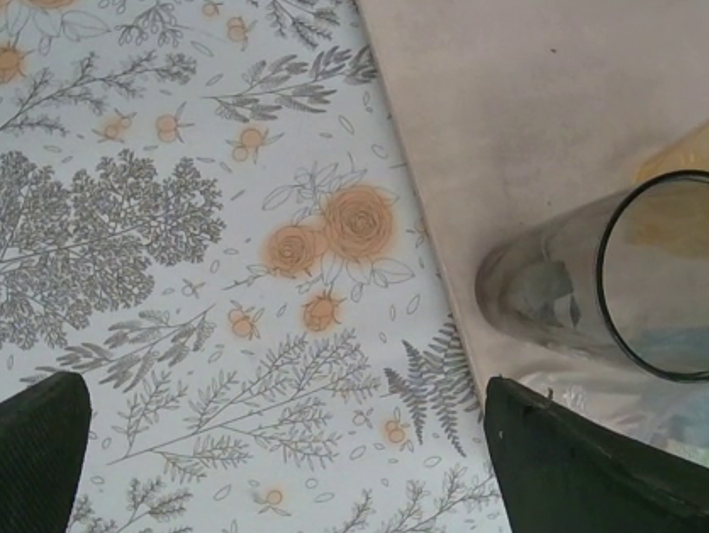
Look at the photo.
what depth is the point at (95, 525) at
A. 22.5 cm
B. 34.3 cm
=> B.
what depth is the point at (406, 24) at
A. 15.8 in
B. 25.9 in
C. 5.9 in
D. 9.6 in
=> A.
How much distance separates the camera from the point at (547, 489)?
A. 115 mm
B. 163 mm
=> A.
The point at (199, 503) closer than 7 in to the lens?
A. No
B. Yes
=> A.
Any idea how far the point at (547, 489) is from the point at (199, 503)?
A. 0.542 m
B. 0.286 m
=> B.
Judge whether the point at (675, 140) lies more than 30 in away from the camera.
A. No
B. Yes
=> A.
